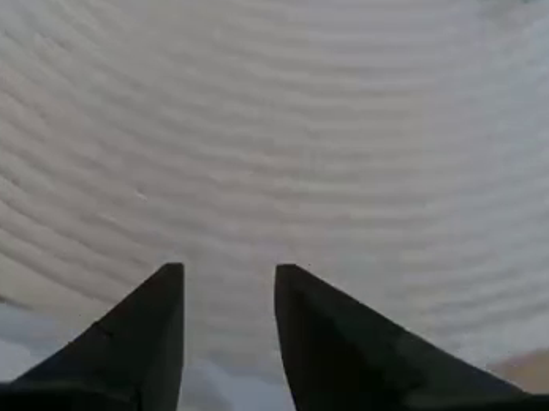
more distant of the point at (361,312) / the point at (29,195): the point at (29,195)
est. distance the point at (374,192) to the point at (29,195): 8.4 centimetres
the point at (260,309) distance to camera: 12.5 centimetres
